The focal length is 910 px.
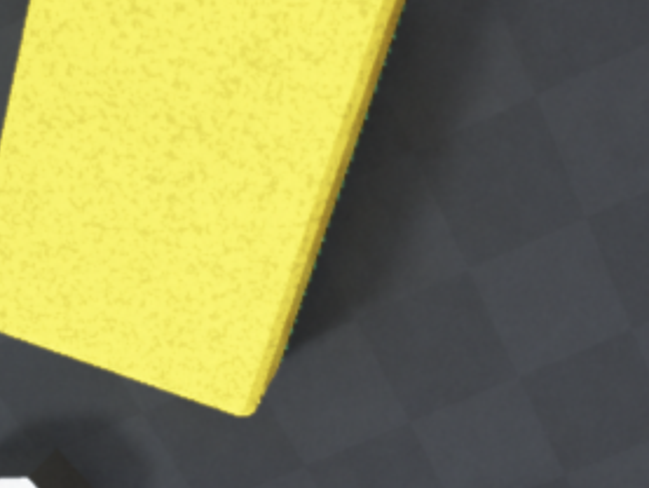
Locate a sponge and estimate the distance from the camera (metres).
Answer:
(176,130), 0.185 metres

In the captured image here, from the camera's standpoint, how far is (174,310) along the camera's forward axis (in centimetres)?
19.4

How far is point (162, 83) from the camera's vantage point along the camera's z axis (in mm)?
183

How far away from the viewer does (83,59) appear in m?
0.185

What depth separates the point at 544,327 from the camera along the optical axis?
0.216m

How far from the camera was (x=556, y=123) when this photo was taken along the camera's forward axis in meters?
0.205

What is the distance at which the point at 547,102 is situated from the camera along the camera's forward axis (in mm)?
204

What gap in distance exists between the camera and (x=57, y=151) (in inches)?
7.47
